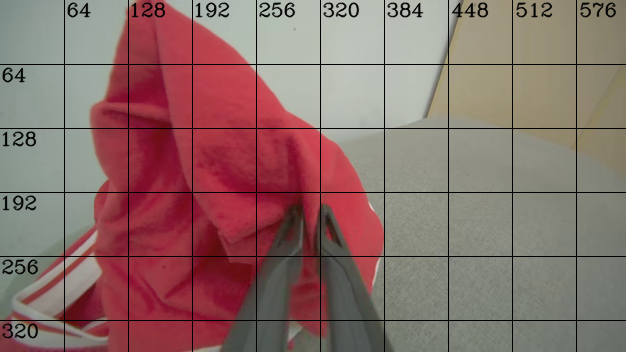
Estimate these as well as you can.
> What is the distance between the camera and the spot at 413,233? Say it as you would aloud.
Twenty-four centimetres
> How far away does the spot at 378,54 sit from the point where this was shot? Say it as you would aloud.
Seventy-three centimetres
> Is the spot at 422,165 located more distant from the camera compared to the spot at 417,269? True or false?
True
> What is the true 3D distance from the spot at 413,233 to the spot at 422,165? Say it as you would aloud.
Eighteen centimetres
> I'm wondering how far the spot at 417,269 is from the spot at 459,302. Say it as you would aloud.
Four centimetres
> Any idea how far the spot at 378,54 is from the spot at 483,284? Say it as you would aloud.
Seventy-five centimetres
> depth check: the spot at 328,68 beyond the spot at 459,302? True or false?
True
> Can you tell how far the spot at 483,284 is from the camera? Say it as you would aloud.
Nineteen centimetres
